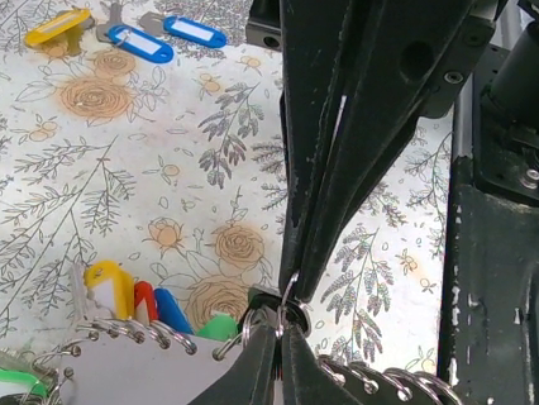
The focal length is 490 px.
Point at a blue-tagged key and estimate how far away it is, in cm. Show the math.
Pixel: (127, 37)
Opposite edges: (110, 30), (171, 58)
Apparent span = sqrt((171 - 110)^2 + (58 - 30)^2) = 67 px
True span ≈ 4.6 cm
Depth = focal length * true span / apparent span = 490 * 4.6 / 67 = 33.6 cm
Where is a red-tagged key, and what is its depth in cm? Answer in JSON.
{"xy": [147, 296], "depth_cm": 21.6}
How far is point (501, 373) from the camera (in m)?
0.25
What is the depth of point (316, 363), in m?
0.11
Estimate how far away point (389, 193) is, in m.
0.31
